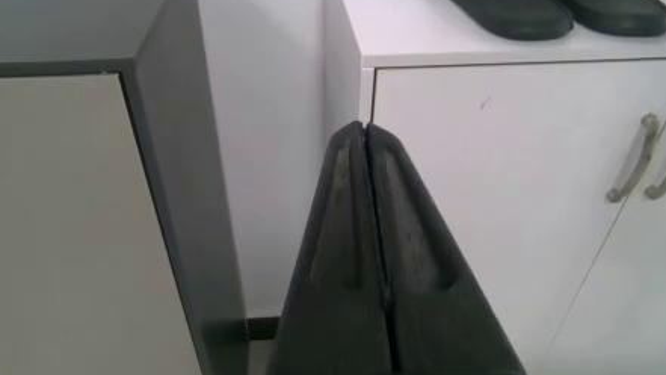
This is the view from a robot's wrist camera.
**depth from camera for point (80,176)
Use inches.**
13.8

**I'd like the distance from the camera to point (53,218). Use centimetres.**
38.0

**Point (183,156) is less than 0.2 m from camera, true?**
no

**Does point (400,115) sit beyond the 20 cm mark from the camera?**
yes

